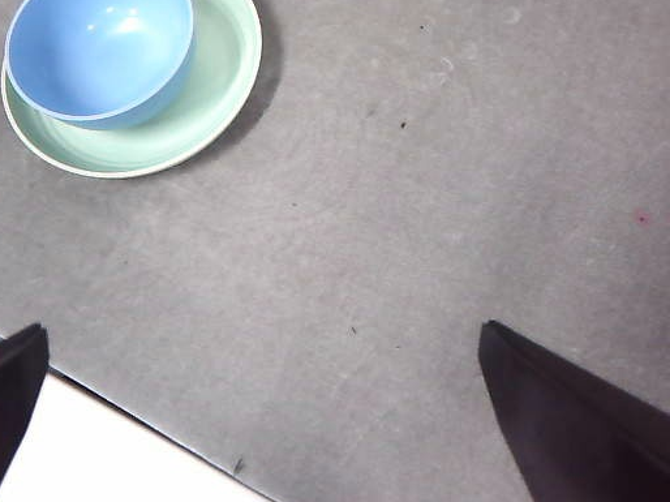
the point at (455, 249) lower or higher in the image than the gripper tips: higher
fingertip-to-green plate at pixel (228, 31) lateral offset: left: 2.6 cm
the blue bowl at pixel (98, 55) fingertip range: 38.8 cm
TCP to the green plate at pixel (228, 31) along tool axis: 35.8 cm
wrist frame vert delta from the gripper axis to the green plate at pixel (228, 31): up: 3.0 cm
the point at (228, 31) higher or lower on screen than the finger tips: higher
